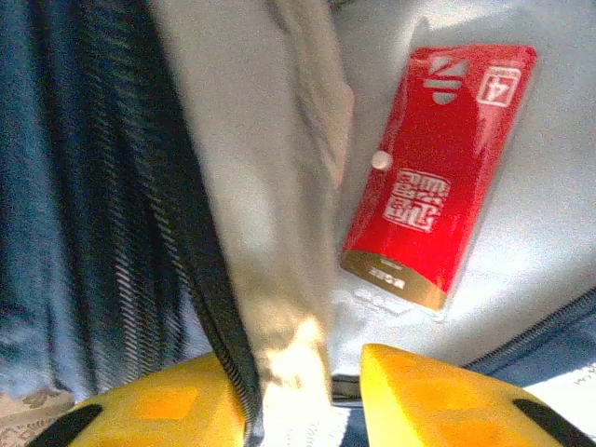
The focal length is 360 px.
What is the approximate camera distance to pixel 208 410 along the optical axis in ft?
0.203

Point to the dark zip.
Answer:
(199, 271)

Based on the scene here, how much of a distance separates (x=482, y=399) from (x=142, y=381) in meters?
0.064

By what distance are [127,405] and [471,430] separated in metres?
0.058

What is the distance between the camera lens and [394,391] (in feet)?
0.218

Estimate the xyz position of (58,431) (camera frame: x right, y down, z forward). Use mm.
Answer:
(-38, 32, 56)

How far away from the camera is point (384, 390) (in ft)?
0.229

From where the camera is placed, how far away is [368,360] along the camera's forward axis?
0.272ft

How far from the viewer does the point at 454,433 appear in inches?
2.26

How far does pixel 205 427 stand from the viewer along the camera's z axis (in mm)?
57

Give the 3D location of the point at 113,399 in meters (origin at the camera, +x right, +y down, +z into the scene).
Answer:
(-0.034, 0.032, 0.065)

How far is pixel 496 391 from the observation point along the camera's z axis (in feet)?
0.215

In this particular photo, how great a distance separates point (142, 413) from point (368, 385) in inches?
1.87

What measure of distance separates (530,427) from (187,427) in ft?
0.174

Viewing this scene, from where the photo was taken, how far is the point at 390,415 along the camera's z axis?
65 millimetres
